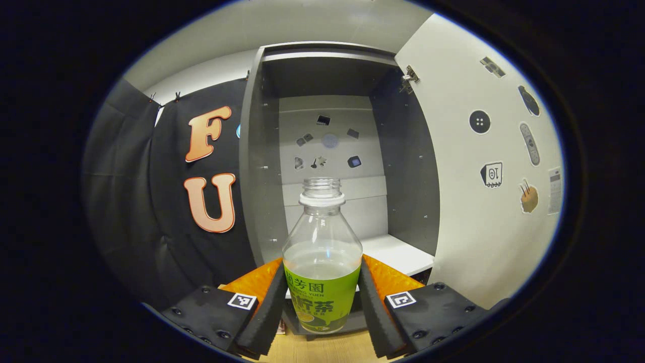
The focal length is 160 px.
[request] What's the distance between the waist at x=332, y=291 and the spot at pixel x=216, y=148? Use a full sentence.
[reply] I can't tell, because I don't see any waist.
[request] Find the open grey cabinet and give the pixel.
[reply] x=259, y=151
